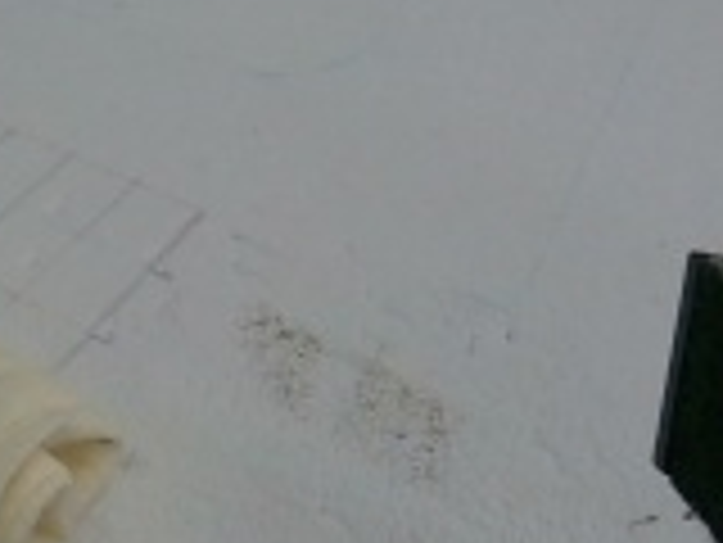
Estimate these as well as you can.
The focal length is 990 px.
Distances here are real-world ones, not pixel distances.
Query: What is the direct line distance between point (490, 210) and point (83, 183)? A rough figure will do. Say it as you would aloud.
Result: Ten centimetres.
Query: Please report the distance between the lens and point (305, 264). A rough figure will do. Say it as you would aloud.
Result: Twenty-three centimetres.
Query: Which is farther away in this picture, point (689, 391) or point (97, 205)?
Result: Point (97, 205).
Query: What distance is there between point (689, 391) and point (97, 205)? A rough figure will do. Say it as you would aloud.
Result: Sixteen centimetres.
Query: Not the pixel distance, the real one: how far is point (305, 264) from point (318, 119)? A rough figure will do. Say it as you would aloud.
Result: Six centimetres.
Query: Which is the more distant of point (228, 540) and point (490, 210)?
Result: Point (490, 210).
